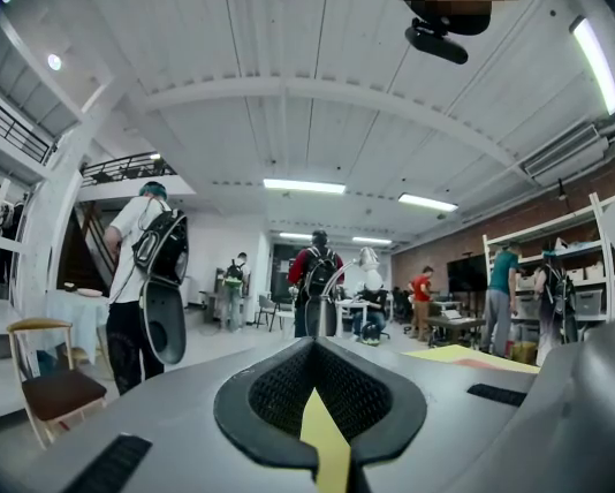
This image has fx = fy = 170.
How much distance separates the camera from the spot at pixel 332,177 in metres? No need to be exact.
2.9 metres from the camera.
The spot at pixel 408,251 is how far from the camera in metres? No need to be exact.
5.3 metres or so.
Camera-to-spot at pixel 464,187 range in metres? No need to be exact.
Close to 2.4 metres.
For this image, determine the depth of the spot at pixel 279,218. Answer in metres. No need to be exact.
It's about 4.8 metres away.
